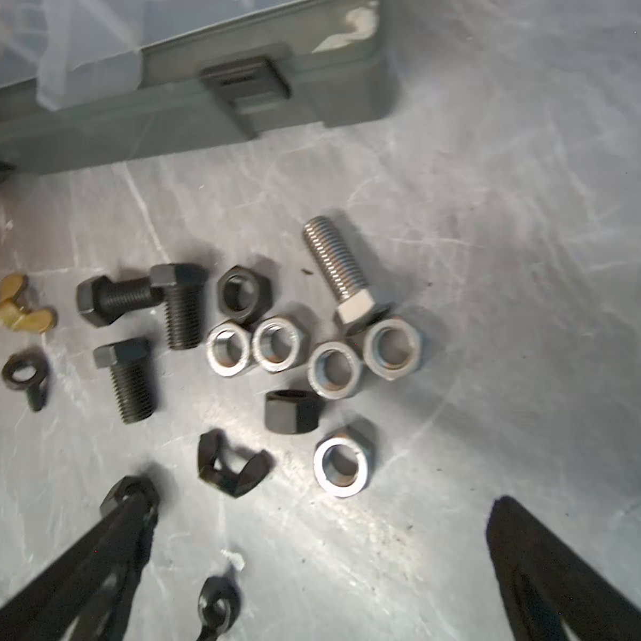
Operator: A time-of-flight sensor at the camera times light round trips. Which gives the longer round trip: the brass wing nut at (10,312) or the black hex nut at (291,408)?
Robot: the brass wing nut
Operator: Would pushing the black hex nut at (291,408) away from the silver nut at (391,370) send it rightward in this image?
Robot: no
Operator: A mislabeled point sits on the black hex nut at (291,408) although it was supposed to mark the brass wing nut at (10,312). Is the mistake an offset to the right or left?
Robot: right
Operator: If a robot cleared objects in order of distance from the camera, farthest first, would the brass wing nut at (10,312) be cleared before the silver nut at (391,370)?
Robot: yes
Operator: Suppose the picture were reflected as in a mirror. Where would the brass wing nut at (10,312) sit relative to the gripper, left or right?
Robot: right
